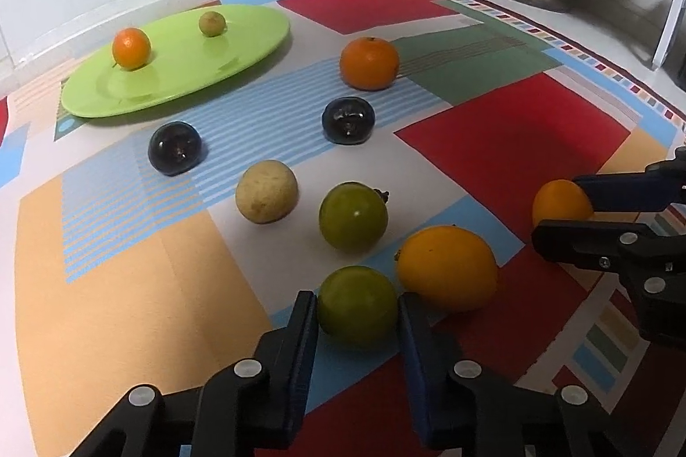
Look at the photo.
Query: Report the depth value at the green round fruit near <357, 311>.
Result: 4.2 inches
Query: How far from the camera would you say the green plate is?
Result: 10.5 inches
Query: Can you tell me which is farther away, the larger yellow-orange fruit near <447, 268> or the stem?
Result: The stem
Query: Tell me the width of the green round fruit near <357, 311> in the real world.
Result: 1.0 inches
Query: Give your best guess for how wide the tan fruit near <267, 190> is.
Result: 1.1 inches
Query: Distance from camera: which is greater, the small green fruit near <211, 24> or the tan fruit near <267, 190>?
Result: The small green fruit
